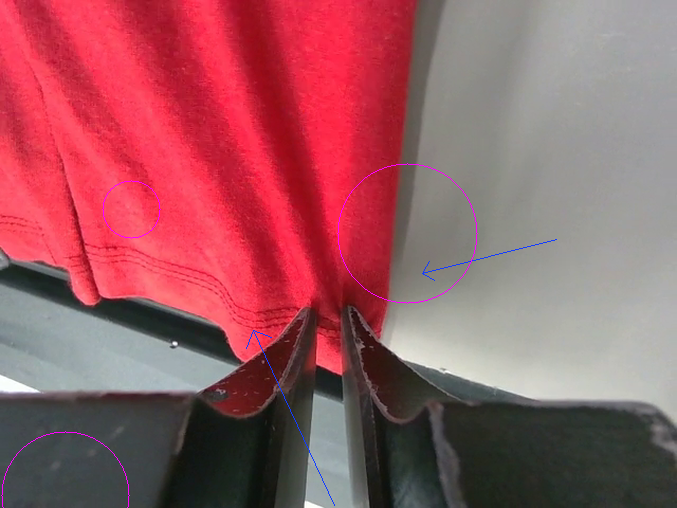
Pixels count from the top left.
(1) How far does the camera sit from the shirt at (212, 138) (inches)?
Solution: 4.6in
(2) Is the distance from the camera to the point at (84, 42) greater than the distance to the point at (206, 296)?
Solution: no
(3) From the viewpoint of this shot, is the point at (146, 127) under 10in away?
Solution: yes
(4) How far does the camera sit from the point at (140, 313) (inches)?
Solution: 8.6in
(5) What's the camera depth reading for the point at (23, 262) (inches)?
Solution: 9.2in
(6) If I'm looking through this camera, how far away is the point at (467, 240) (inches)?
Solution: 4.7in
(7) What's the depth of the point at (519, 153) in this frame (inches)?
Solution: 3.9in
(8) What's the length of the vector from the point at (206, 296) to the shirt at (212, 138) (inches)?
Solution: 2.6in
